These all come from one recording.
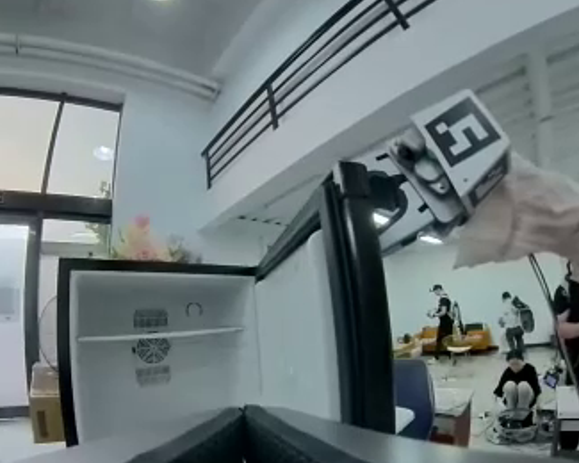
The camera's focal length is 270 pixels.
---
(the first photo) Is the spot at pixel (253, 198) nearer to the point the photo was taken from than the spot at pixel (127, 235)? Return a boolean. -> False
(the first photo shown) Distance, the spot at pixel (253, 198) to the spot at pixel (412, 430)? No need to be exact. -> 291 centimetres
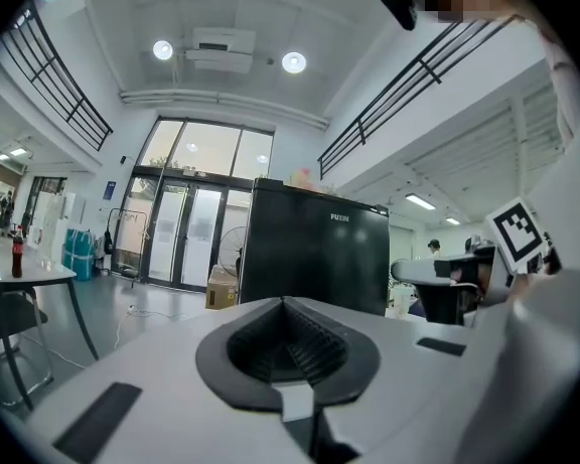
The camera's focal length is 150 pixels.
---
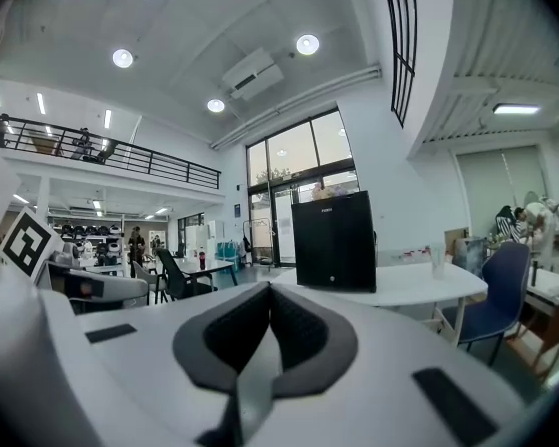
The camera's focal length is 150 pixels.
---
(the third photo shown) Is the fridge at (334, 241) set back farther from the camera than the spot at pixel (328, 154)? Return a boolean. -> False
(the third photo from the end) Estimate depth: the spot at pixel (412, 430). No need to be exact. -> 95 centimetres
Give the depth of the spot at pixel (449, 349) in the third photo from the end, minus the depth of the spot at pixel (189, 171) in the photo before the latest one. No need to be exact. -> 214 centimetres
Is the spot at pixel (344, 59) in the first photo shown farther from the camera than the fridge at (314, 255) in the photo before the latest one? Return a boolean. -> True
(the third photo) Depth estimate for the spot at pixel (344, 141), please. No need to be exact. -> 365 centimetres
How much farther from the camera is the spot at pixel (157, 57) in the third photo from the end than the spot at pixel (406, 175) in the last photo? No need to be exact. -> 95 centimetres
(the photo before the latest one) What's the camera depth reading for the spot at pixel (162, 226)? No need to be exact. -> 283 centimetres
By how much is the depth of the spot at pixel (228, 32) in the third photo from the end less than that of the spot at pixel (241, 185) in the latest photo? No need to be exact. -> 114 centimetres
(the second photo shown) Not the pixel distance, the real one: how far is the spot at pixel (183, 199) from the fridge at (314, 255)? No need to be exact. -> 381 centimetres
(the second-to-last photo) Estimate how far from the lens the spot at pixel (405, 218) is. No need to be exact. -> 471 centimetres
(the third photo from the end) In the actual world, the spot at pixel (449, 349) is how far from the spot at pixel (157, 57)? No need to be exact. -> 781 centimetres
